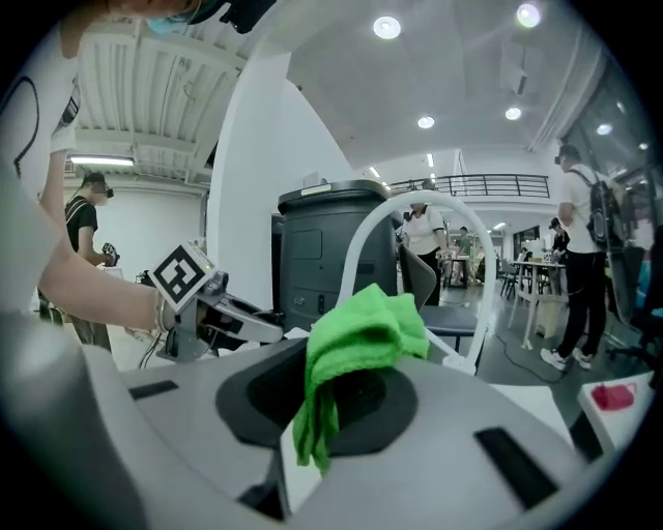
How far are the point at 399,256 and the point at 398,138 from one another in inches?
213.56

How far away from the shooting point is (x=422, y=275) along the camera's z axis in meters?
0.625

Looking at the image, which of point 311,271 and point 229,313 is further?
point 311,271

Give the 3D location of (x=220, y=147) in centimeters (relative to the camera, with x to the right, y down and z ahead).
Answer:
(-48.4, -54.5, 54.9)

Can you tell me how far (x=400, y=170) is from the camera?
15.876 ft

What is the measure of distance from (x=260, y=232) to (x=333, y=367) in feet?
2.208

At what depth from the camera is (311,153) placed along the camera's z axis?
199.4cm

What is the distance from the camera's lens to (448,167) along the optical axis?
3.963 metres

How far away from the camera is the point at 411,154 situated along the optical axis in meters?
4.393

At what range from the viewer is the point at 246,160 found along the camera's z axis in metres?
0.558

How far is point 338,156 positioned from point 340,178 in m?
0.475

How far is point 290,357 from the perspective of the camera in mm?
78

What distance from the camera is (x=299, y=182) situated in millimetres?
1874

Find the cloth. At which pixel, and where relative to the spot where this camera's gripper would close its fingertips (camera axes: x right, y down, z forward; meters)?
[357,343], offset (0.024, -0.013, -0.033)

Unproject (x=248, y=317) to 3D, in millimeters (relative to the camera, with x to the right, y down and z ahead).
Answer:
(-96, 68, 182)

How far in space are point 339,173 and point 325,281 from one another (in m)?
2.579

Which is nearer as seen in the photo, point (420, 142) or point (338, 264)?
point (338, 264)

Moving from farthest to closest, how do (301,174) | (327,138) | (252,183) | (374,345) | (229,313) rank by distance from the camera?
(327,138) > (301,174) > (252,183) > (229,313) > (374,345)
